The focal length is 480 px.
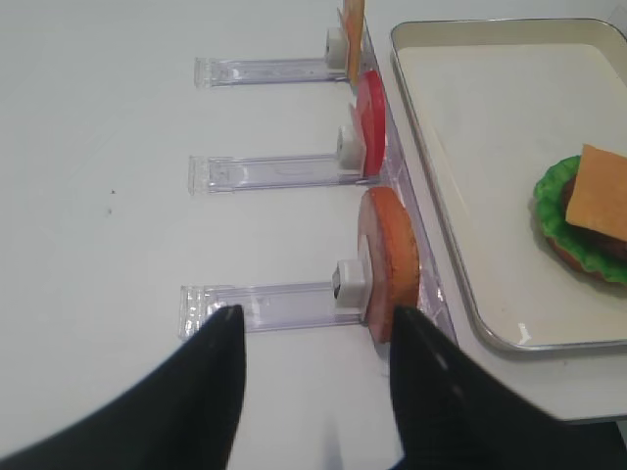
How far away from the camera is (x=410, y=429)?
0.329ft

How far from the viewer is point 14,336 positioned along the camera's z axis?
32.1 cm

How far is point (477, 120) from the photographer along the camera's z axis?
1.505ft

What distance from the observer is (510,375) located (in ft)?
1.044

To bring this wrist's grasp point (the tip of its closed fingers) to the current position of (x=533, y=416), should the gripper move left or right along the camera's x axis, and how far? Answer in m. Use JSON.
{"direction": "right", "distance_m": 0.031}

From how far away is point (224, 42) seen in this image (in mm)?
518

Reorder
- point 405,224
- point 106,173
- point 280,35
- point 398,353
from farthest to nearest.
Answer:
point 280,35, point 106,173, point 405,224, point 398,353

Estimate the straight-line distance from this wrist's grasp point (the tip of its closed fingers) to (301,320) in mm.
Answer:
218

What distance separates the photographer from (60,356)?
0.313 metres

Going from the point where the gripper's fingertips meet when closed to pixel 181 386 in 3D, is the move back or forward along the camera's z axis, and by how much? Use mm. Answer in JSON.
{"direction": "back", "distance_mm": 41}

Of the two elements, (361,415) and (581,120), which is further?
(581,120)

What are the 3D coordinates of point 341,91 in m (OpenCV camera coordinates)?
(0.027, -0.121, 0.478)

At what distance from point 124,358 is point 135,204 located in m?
0.128

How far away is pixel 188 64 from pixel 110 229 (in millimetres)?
208

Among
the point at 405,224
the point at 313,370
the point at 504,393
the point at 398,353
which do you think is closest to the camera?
the point at 504,393

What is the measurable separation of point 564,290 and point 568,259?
0.023 metres

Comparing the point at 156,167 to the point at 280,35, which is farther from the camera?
the point at 280,35

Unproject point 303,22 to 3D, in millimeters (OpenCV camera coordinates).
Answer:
(-13, -217, 546)

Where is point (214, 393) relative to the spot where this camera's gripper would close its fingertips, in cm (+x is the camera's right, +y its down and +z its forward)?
(-2.0, 0.5, -3.2)

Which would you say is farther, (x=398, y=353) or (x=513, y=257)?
(x=513, y=257)

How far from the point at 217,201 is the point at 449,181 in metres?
0.197

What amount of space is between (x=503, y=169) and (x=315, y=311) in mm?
214

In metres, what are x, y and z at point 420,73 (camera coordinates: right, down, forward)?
(0.110, -0.144, 0.499)

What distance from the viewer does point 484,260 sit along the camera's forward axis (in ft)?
1.212

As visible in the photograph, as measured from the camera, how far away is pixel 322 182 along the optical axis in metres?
0.408

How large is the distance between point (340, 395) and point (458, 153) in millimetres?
241

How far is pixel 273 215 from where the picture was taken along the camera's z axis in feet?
1.267
